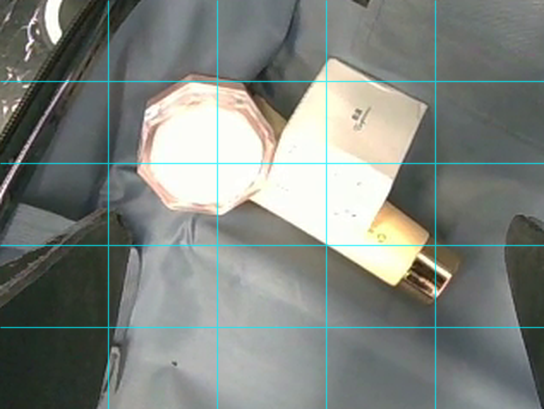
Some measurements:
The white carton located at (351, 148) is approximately 6cm in width.
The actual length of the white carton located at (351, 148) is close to 9cm.
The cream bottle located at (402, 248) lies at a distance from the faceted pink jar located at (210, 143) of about 11cm.
